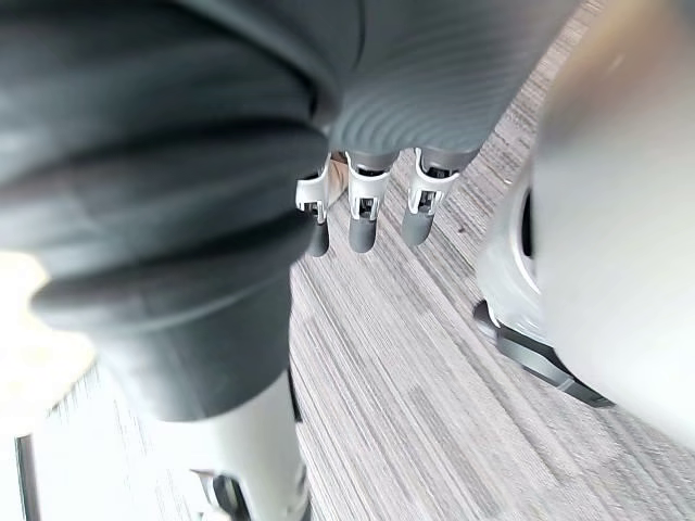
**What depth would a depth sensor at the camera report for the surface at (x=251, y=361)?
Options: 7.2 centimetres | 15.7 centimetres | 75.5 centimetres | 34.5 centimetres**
7.2 centimetres

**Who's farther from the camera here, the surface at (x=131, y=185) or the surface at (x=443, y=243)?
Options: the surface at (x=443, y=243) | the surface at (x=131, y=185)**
the surface at (x=443, y=243)

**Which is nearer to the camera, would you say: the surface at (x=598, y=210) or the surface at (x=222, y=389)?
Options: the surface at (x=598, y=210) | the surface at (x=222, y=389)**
the surface at (x=222, y=389)

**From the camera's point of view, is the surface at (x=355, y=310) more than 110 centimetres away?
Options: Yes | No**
No

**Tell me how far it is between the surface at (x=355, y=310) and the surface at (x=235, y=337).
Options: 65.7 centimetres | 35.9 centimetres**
65.7 centimetres

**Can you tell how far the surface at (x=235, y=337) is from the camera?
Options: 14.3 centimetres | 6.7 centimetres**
6.7 centimetres

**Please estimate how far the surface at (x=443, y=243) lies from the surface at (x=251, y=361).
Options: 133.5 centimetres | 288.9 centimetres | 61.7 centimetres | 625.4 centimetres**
61.7 centimetres

